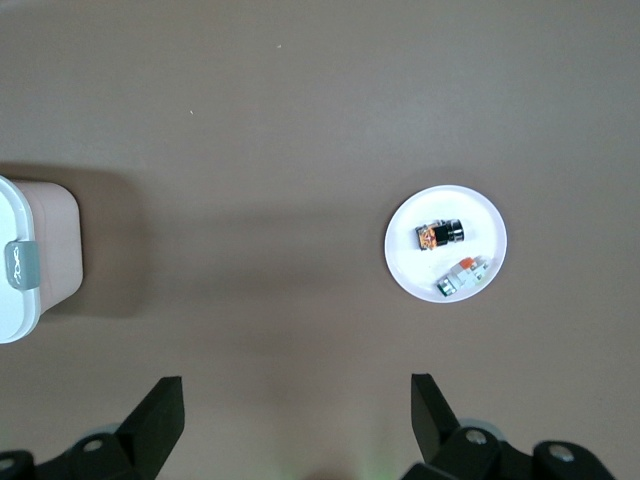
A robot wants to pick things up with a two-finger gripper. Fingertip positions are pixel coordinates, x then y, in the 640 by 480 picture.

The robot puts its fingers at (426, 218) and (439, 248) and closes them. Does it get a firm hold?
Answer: Yes

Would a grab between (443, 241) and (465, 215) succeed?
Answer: No

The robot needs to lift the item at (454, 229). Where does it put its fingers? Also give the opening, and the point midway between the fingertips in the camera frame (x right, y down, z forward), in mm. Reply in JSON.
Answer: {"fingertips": [[434, 215], [442, 248]], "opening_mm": 53, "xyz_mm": [181, -15, 602]}

